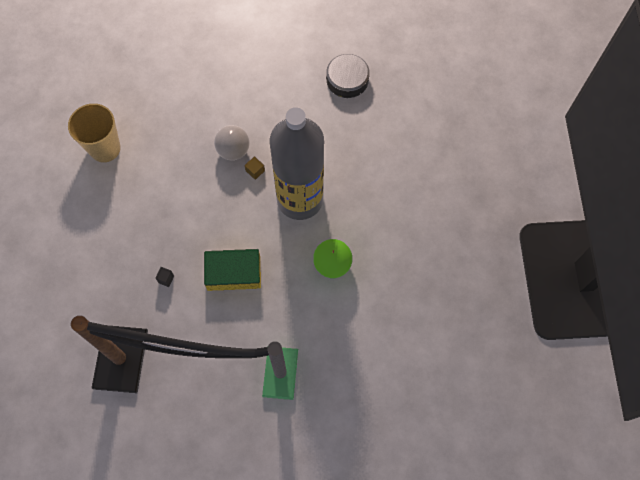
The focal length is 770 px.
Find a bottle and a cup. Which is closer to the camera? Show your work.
Bottle: at (298, 165), depth: about 122.7 cm
Cup: at (95, 129), depth: about 147.7 cm
Comparison: 122.7 < 147.7
Answer: bottle
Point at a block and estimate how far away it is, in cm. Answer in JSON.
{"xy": [164, 276], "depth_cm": 137.0}
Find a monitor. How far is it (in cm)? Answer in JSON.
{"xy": [607, 219], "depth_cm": 121.8}
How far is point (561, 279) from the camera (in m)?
1.394
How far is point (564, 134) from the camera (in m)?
1.508
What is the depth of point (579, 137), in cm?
131.9
